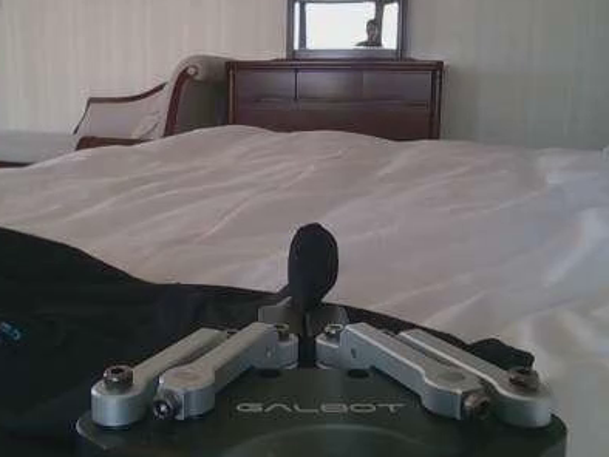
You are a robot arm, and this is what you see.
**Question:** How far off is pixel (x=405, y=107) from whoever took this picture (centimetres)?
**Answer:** 309.4 cm

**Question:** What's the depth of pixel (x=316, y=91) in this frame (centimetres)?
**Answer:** 318.8 cm

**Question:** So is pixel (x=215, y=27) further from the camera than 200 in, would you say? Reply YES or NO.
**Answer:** NO

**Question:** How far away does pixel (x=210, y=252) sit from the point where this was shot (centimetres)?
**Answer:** 54.9 cm

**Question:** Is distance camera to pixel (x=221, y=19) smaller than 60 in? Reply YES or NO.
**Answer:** NO

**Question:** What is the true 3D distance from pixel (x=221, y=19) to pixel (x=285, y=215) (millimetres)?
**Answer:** 3324 mm

